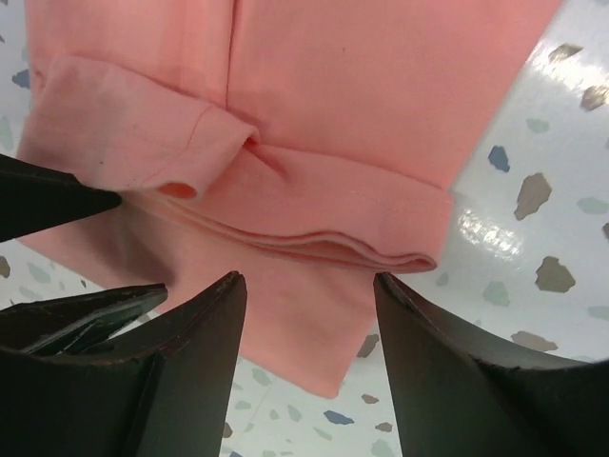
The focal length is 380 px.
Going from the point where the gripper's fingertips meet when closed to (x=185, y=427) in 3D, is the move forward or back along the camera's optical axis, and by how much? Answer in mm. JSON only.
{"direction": "back", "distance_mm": 69}

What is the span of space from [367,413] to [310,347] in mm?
83

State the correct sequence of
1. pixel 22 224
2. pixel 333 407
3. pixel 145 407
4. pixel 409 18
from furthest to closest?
pixel 333 407
pixel 22 224
pixel 409 18
pixel 145 407

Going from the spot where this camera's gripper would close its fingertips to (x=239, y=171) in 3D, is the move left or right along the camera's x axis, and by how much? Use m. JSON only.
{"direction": "left", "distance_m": 0.030}

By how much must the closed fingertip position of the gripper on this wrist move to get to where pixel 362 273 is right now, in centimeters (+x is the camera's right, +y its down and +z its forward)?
(2.4, 0.0, 2.3)

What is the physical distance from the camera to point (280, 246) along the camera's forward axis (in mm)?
165

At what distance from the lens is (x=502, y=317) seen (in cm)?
18.2

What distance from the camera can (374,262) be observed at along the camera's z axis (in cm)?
15.6

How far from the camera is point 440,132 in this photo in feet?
0.496

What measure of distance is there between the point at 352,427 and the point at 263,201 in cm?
16.9

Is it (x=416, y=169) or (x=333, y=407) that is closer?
(x=416, y=169)

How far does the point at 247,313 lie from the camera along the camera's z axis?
0.185m

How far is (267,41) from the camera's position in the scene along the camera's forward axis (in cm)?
15.8

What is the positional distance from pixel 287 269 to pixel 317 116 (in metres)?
0.071

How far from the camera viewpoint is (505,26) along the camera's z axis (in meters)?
0.131

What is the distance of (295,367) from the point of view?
7.39 inches

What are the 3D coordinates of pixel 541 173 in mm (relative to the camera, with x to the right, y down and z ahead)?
(94, -25, 151)

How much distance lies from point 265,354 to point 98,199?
0.110m

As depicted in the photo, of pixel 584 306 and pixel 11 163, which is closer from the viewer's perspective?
pixel 11 163

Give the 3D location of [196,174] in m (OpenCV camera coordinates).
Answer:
(-0.042, -0.022, 0.135)

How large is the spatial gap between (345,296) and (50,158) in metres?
0.149

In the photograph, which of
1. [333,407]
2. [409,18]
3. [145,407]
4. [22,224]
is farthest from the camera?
[333,407]

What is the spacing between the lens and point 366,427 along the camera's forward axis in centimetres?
24.0

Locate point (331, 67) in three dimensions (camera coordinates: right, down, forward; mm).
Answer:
(8, -69, 154)

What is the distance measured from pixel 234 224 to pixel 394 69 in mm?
91

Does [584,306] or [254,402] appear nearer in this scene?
[584,306]

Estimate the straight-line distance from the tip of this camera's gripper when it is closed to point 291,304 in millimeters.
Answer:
38
